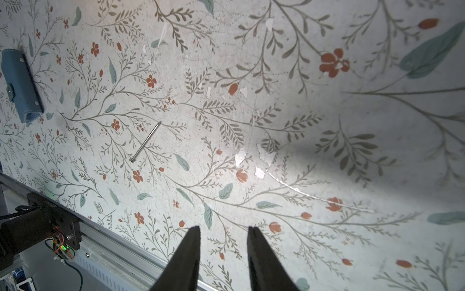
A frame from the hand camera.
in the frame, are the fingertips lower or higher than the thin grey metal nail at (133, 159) The fingertips are lower in the frame.
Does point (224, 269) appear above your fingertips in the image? No.
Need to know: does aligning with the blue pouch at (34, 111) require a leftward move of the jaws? Yes.
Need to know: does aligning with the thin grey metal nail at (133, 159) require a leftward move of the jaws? Yes.
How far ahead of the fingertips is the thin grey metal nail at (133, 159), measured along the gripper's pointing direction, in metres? About 0.131 m, forward only.
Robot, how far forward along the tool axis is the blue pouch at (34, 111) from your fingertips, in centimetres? Close to 21.7 cm.
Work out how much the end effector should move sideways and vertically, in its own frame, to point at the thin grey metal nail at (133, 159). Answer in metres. It's 0.131 m to the left and 0.034 m down.
